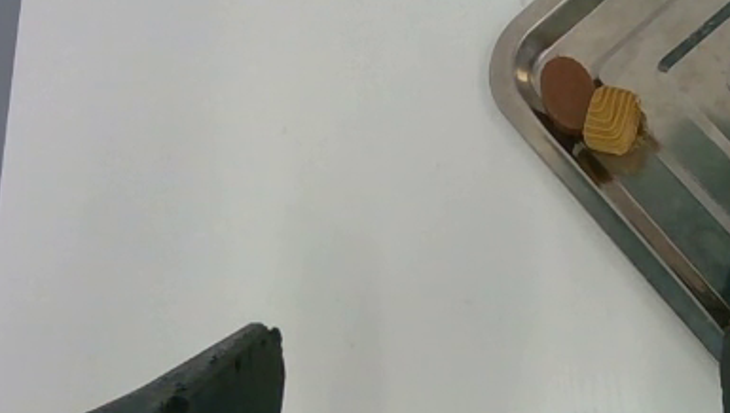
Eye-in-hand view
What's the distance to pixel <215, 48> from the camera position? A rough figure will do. Approximately 48cm.
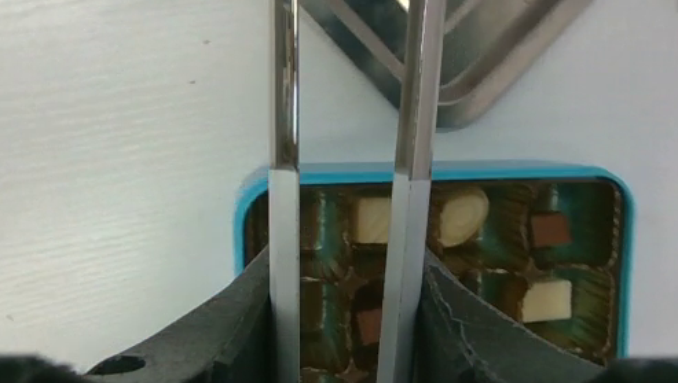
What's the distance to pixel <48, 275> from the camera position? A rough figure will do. Approximately 29cm.
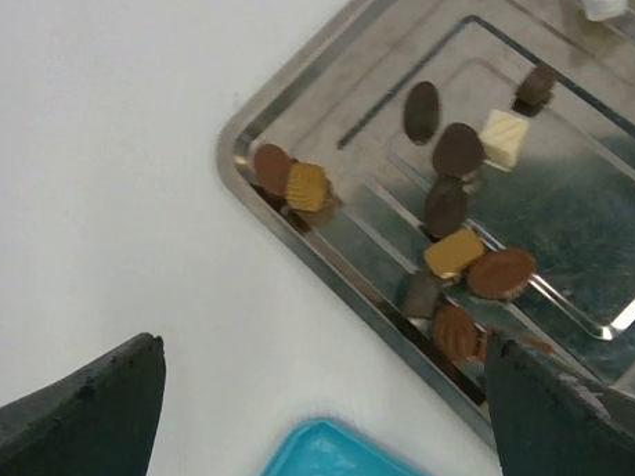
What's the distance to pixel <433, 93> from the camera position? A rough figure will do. Approximately 38cm.
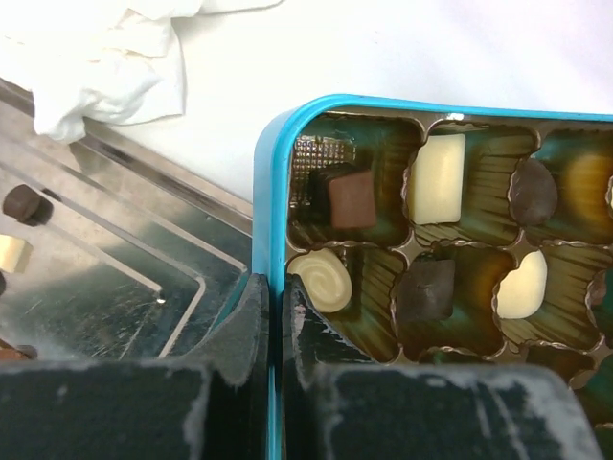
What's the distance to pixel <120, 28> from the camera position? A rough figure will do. Approximately 32cm.
